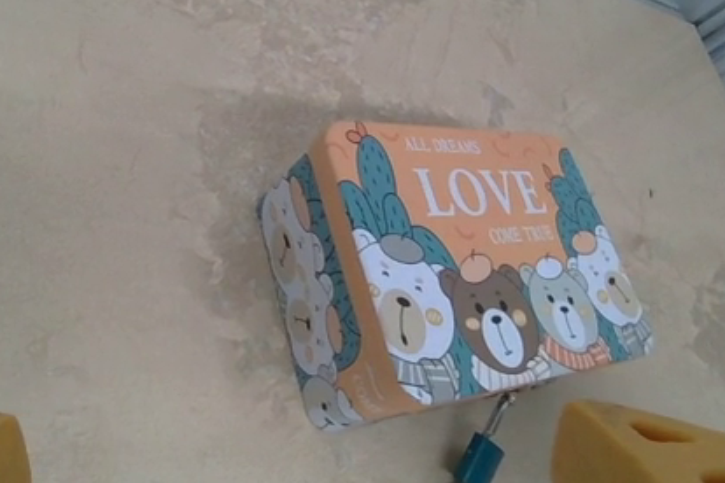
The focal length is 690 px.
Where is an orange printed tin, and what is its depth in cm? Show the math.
Pixel: (447, 266)
Endpoints: (419, 127), (483, 394)
Size in pixels = √((483 − 419)² + (394 − 127)²) = 275 px
Actual size ≈ 12.8 cm
Distance from the camera = focal length × actual size / size in pixels = 690 × 12.8 / 275 = 32.1 cm
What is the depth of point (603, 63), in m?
0.623
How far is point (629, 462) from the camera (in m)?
0.075
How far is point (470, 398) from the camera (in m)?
0.276
